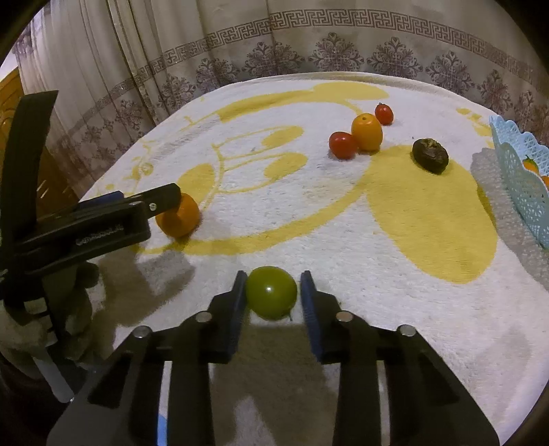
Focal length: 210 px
(1) I'd like the distance from the camera to the mandarin at (179,216). [mm] Number only.
Solution: 159
(2) Depth of the towel at (343,240) from the viewer, in mm? Number only.
Solution: 140
(3) How far is the surface at (234,136) from me, looking through this camera, in mm? Number only.
Solution: 266
(4) Estimate the depth separation of the dark fruit at (430,155) relative to the green fruit at (271,292). [mm] Number only.
Solution: 45
(5) how much farther is the surface at (145,258) compared to the surface at (285,354)
[mm] Number only.
Solution: 64
(6) Pick the nearer of the surface at (241,229) and the surface at (396,277).
Solution: surface at (396,277)
(7) The surface at (403,67) vs the surface at (266,253): is the first one farther from the camera?
Solution: yes
(8) how far apart the dark fruit at (430,155) and the mandarin at (179,216)
[mm] Number only.
Solution: 234
